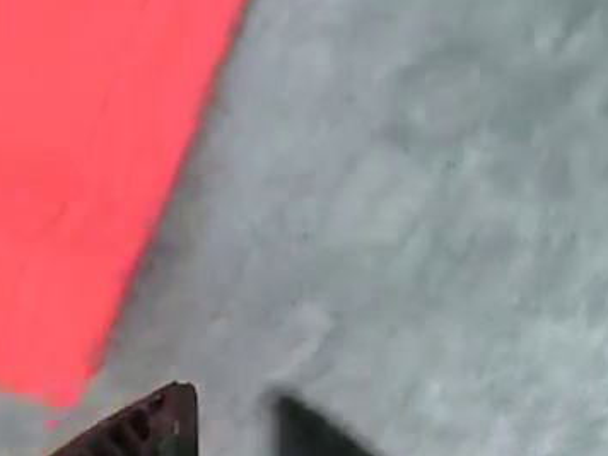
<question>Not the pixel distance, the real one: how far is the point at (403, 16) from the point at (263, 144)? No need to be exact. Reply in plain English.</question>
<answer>Approximately 4 centimetres.</answer>
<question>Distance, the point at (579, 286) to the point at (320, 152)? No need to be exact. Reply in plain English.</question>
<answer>I'd say 7 centimetres.</answer>
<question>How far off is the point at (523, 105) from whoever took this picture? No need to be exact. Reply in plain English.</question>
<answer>Roughly 17 centimetres from the viewpoint.</answer>
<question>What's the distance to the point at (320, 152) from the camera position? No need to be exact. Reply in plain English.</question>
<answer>About 17 centimetres.</answer>
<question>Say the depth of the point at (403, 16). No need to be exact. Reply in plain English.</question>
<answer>About 17 centimetres from the camera.</answer>
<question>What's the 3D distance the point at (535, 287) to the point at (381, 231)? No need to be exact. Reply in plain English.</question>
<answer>About 4 centimetres apart.</answer>
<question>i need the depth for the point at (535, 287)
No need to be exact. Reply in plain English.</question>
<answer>It's about 19 centimetres away.</answer>
